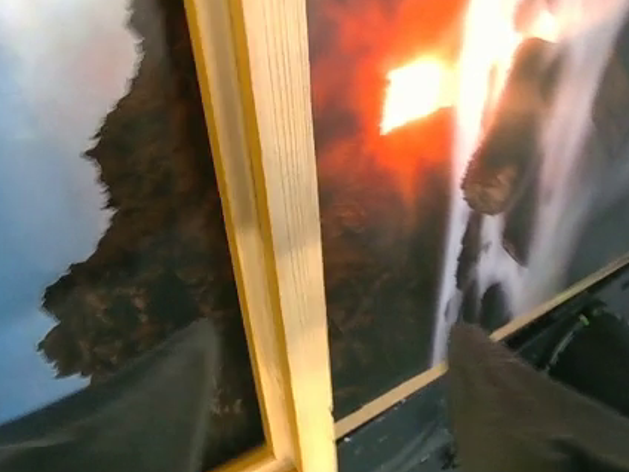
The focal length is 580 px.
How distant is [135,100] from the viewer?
0.484ft

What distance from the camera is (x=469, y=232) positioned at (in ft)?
0.832

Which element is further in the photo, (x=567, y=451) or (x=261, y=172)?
(x=261, y=172)

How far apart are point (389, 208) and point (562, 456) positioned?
0.511 feet

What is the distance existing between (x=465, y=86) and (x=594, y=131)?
0.102 m

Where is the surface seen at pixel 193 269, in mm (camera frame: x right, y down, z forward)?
(-37, 10, 181)

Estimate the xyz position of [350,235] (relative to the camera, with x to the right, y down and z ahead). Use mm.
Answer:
(14, 0, 212)

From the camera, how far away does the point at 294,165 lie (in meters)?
0.176

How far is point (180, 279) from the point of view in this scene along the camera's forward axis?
0.180 meters

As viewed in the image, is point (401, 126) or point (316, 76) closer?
point (316, 76)

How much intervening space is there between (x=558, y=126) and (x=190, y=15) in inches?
6.96

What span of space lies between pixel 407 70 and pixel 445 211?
6.9 cm

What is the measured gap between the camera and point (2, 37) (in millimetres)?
127

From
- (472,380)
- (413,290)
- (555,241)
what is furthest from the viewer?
(555,241)

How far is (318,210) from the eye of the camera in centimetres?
19.1

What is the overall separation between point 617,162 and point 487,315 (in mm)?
108

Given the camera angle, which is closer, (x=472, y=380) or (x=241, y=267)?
(x=472, y=380)

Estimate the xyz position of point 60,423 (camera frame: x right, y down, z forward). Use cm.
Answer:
(-3.6, 2.7, 8.4)

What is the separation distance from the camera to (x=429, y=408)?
0.320 metres

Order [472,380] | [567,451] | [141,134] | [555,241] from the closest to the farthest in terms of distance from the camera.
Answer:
[567,451]
[472,380]
[141,134]
[555,241]

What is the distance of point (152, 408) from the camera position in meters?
0.103

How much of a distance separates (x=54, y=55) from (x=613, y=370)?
0.326 m

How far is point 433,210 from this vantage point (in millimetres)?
232
